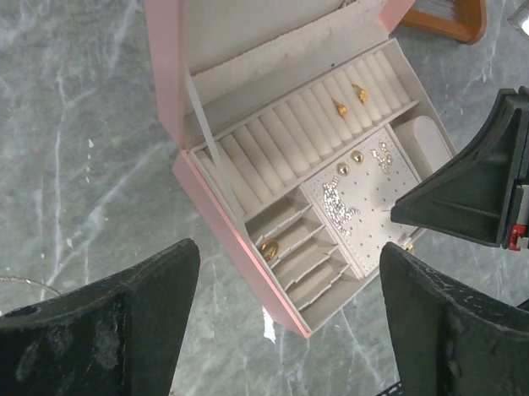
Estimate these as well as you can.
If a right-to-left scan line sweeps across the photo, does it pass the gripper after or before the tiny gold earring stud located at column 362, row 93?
After
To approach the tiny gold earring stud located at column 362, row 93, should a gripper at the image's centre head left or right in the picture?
Right
